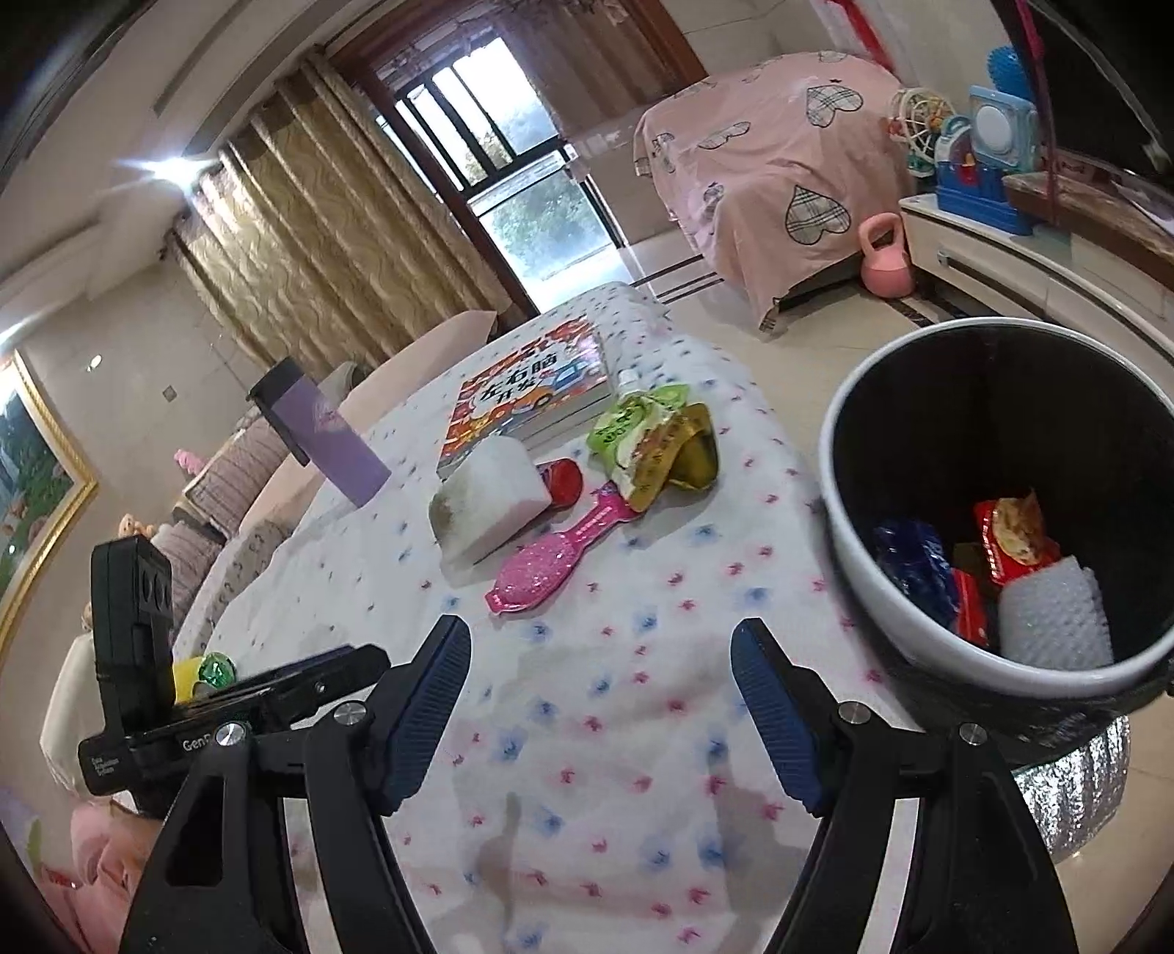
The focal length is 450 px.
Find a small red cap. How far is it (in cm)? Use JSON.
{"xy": [562, 481], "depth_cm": 28.2}
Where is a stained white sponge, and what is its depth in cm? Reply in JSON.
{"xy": [492, 492], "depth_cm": 26.0}
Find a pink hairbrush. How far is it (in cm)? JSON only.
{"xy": [552, 562], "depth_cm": 24.1}
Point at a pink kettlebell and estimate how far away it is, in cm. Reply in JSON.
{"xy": [888, 257], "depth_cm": 97.9}
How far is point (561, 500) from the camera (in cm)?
28.1
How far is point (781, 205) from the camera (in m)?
0.993
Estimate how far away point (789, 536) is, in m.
0.183
